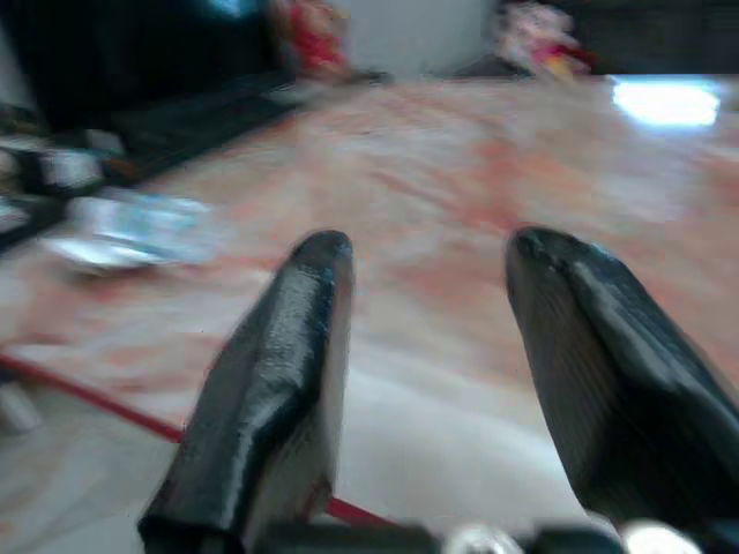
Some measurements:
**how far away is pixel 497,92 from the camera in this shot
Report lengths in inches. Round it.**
34 in

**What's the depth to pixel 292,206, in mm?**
465 mm

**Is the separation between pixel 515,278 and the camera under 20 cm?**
yes

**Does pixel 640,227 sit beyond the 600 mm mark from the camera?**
no

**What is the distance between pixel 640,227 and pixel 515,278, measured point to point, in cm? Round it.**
34 cm

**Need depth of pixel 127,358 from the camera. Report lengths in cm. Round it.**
29 cm

